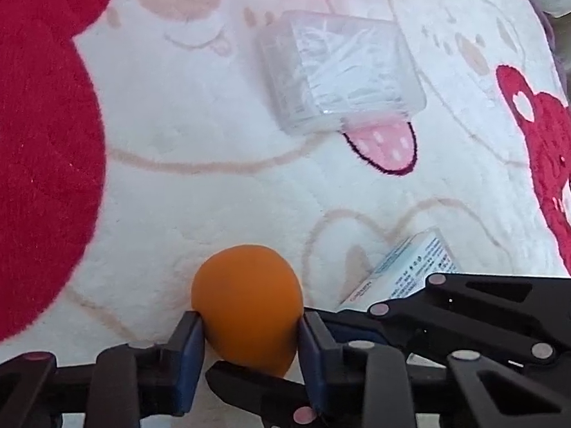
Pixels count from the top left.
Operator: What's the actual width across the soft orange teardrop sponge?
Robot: 0.035m
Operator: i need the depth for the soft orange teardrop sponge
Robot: 0.143m
